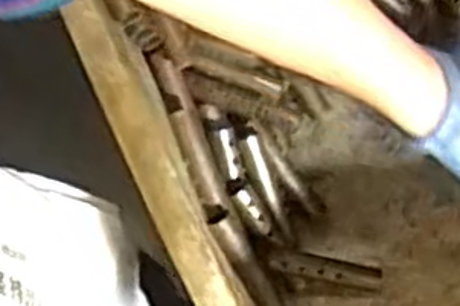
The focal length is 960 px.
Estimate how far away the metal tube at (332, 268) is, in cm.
58.8
